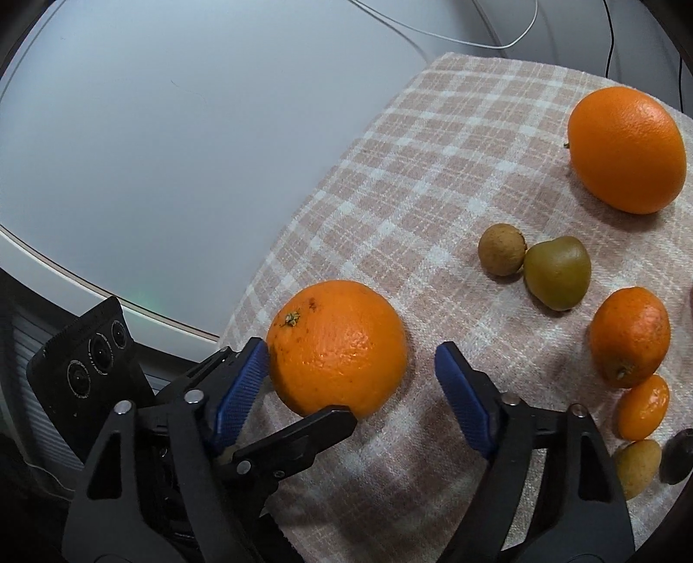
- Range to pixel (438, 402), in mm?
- About 112 mm
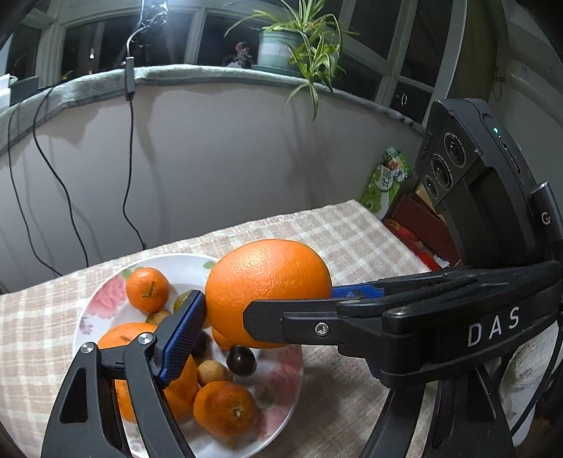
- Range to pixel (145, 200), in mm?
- About 355 mm
